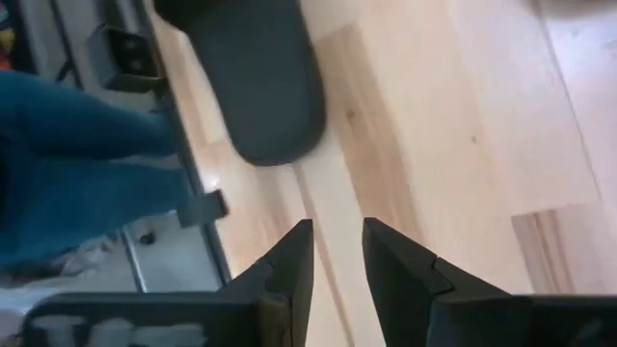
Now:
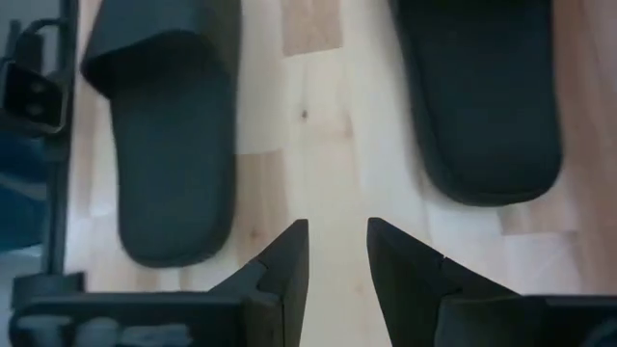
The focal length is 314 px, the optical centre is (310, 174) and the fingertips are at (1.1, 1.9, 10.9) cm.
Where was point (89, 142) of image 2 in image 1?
[184, 81]
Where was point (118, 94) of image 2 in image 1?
[190, 19]
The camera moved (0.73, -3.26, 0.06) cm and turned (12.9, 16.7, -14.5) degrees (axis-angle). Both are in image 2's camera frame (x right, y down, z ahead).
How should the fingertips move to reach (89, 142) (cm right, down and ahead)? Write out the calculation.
In image 1: (184, 81)
Lens distortion: small
Without the rotation = (184, 81) rotated by (-12.9, -16.7, 14.5) degrees = (96, 102)
Disparity in y = 102 - 142 = -40 px
Pixels from centre = 102 - 174 = -72 px
Depth = (focal length * move down - pixels from centre * move ahead) / disparity = (314 * (-3.26) - (-72) * 0.06) / (-40) = (-1023.64 - (-4.32)) / (-40) = -1019.32 / (-40) = 25.5 cm
Right of the camera: about -18.2 cm
Down from the camera: about -2.7 cm
Offset = (right, down, depth) - fingertips = (-18.2, -2.7, 25.5) - (1.1, 1.9, 10.9) = (-19.3, -4.6, 14.6) cm
Would the fingertips close on that exact spot? no
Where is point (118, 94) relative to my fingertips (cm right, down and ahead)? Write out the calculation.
In image 1: (190, 19)
Lens distortion: small
Without the rotation = (190, 19) rotated by (-12.9, -16.7, 14.5) degrees = (127, 47)
Disparity in y = 47 - 94 = -47 px
Pixels from centre = 47 - 174 = -127 px
Depth = (focal length * move down - pixels from centre * move ahead) / disparity = (314 * (-3.26) - (-127) * 0.06) / (-47) = (-1023.64 - (-7.62)) / (-47) = -1016.02 / (-47) = 21.6 cm
Right of the camera: about -13.4 cm
Down from the camera: about -5.5 cm
Offset = (right, down, depth) - fingertips = (-13.4, -5.5, 21.6) - (1.1, 1.9, 10.9) = (-14.5, -7.4, 10.7) cm
Would the fingertips close on that exact spot? no
